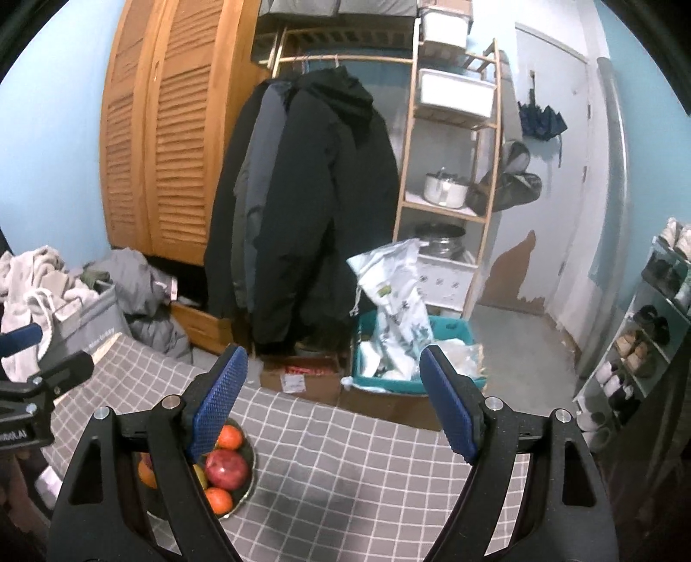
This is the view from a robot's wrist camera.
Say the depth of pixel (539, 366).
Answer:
Around 107.2cm.
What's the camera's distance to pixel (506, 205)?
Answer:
Around 75.1cm.
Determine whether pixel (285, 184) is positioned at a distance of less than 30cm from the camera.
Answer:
Nope.
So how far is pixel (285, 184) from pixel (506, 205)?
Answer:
Around 72.4cm.
